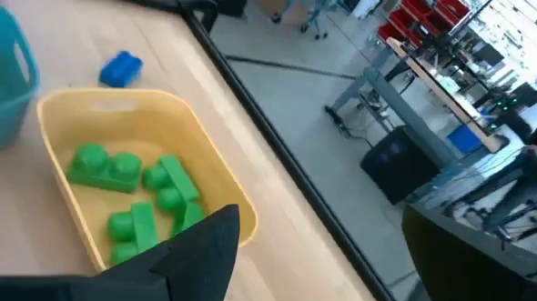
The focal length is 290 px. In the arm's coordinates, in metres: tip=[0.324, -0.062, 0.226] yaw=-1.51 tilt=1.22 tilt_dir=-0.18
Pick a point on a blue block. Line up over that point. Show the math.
Blue block: pixel (121, 67)
Going straight down, the gripper lands: below the picture
Error right in the picture ≈ -0.156 m
Error up in the picture ≈ 0.313 m
Picture right, in the arm's axes = (cos(yaw), sin(yaw)) = (cos(-1.51), sin(-1.51)) = (0.061, -0.998)
Picture up, in the arm's axes = (-sin(yaw), cos(yaw)) = (0.998, 0.061)
Move = error right × picture right + error up × picture up = -0.156 × (0.061, -0.998) + 0.313 × (0.998, 0.061) = (0.303, 0.175) m
New position = tip + move = (0.324, -0.062) + (0.303, 0.175) = (0.627, 0.113) m
Distance to move = √(0.303² + 0.175²) = 0.350 m
Lined up before the move (within 0.02 m)? 0.350 ≥ 0.02, so no
